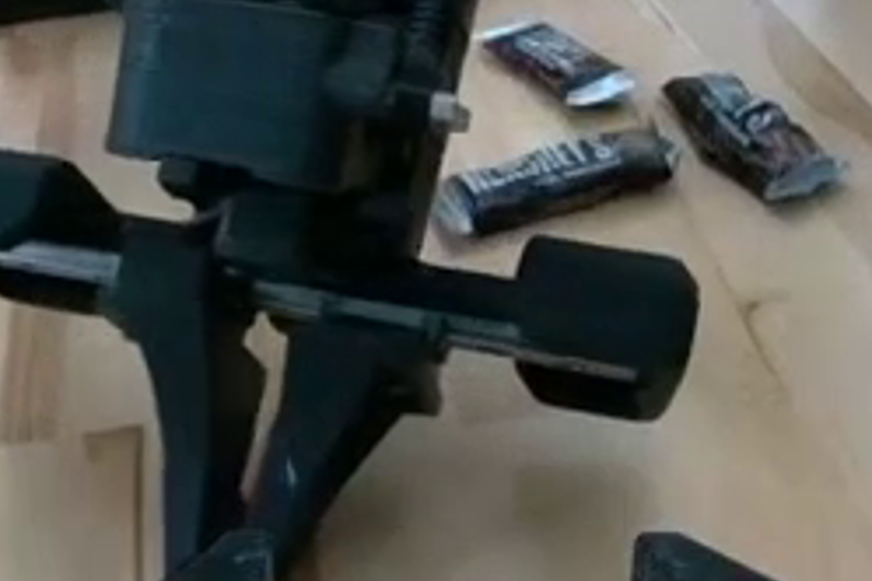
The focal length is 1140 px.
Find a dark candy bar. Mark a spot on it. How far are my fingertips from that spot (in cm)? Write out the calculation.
Where the fingertips would meet: at (458, 579), depth ≈ 11.0 cm
Dark candy bar: at (744, 131), depth ≈ 37.9 cm
Ahead = object depth - fingertip depth = 37.9 - 11.0 = 26.9 cm
Right of the fingertips ≈ 12.1 cm
Down from the fingertips ≈ -10.3 cm
Straight-line distance = √(ahead² + right² + down²) = √(26.9² + 12.1² + (-10.3)²) = 31.2 cm
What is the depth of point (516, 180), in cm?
37.2
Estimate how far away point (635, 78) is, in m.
0.438
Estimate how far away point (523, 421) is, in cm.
30.8
